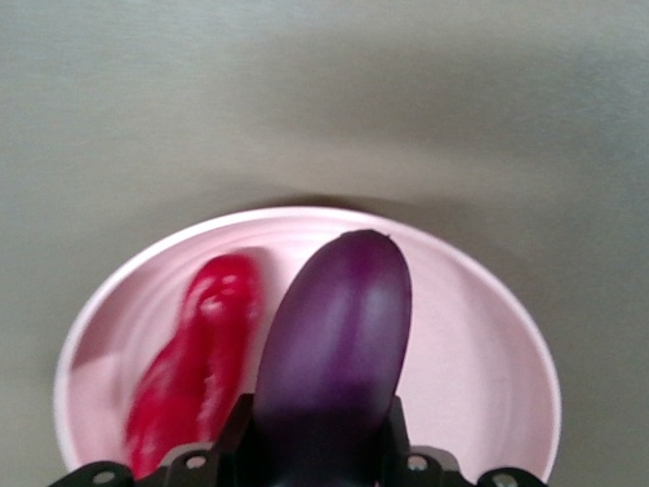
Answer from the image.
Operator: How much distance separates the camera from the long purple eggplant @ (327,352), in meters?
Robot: 0.123 meters.
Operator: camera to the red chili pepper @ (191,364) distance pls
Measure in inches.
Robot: 7.2 inches.
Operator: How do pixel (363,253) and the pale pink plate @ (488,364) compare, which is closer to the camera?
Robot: Pixel (363,253).
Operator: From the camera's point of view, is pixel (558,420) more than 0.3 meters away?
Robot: No.
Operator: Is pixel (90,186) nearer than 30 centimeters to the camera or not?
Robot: Yes.
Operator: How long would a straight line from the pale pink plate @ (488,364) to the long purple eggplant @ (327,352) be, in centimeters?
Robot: 9.9 centimeters.
